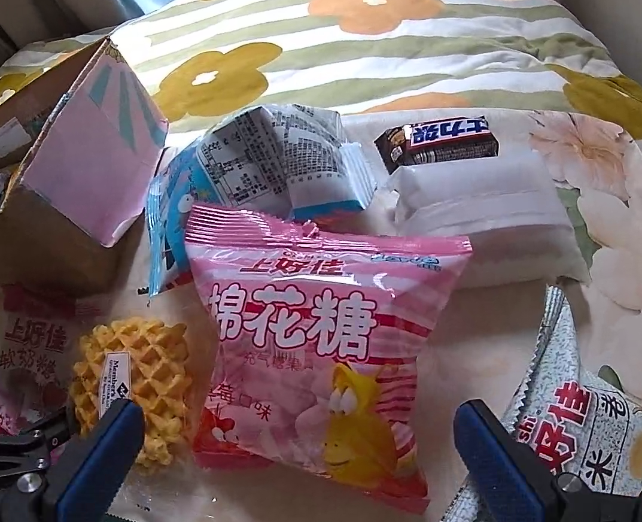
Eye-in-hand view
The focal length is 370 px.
- At which pixel can you see a flowered bed quilt, and how far away, in centimeters?
- (356, 28), 63 centimetres
- Point to a candy bag, then give the depth in centimeters.
- (27, 362), 18 centimetres
- Locate a white pack with one point.
- (482, 206)
- Say whether the spot at (343, 509) is located less than 20 centimetres from the camera that shot this. Write 1 for yes and 0 for no.
- 1
